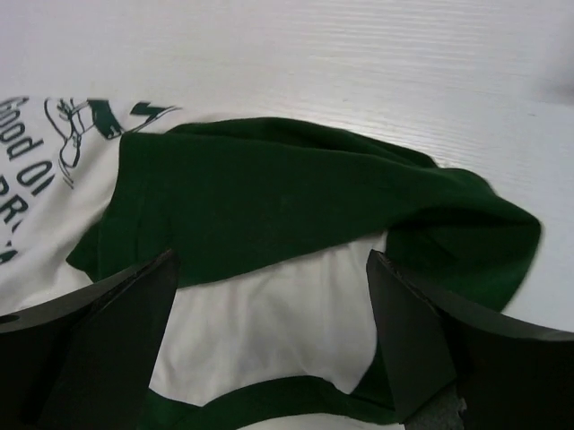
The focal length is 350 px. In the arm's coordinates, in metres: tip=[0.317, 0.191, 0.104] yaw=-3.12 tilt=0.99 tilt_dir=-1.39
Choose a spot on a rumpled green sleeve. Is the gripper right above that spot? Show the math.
Rumpled green sleeve: at (296, 206)
Spot straight below the gripper: (304, 256)
Gap right in the image: about -0.003 m
Gap up in the image: about 0.031 m
Image right, in the arm's axes = (cos(yaw), sin(yaw)) = (cos(-3.12), sin(-3.12)) = (-1.000, -0.022)
Image up, in the arm's axes = (-sin(yaw), cos(yaw)) = (0.022, -1.000)
Move = gap right * image right + gap up * image up = -0.003 * (-1.000, -0.022) + 0.031 * (0.022, -1.000) = (0.004, -0.031) m
New position = tip + move = (0.317, 0.191) + (0.004, -0.031) = (0.321, 0.160) m
Length of the move = sqrt(0.004^2 + (-0.031)^2) = 0.031 m
Lined up (within 0.02 m)? 0.031 >= 0.02, so no
